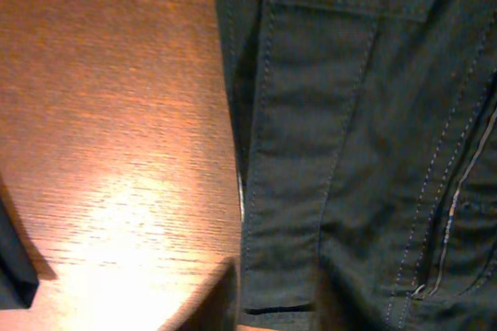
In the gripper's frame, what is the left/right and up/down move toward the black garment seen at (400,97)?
It's 2.3 inches to the right and 1.5 inches up.

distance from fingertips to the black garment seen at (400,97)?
Close to 3.9 inches.

